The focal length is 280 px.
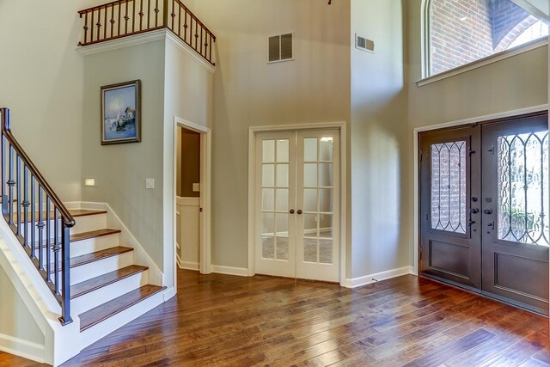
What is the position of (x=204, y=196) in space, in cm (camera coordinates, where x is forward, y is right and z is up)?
(390, -98, -18)

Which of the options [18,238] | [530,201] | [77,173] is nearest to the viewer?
[18,238]

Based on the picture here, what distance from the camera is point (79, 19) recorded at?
3588 mm

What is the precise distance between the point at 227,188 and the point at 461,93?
3.18 meters

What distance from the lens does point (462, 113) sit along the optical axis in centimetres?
337

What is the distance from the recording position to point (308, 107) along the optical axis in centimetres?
364

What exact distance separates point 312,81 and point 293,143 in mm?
828

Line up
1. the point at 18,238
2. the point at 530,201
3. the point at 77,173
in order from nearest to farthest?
1. the point at 18,238
2. the point at 530,201
3. the point at 77,173

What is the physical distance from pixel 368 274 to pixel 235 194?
2035mm

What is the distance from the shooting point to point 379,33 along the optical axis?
3.77 m

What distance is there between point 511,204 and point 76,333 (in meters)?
4.19

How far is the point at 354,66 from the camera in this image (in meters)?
3.54

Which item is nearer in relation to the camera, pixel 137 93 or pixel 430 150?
pixel 137 93

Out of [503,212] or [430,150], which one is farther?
[430,150]

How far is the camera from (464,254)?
3.40m

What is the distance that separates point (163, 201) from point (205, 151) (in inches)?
42.2

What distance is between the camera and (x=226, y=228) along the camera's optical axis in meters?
3.92

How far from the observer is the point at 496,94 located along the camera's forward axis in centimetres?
308

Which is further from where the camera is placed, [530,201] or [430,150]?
[430,150]

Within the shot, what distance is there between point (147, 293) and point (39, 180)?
57.3 inches

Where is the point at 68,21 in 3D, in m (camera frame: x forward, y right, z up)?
(3.50, -2.57, 2.01)

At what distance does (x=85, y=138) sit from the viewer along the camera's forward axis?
11.4ft

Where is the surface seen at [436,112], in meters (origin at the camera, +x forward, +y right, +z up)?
(3.65, 2.09, 0.92)
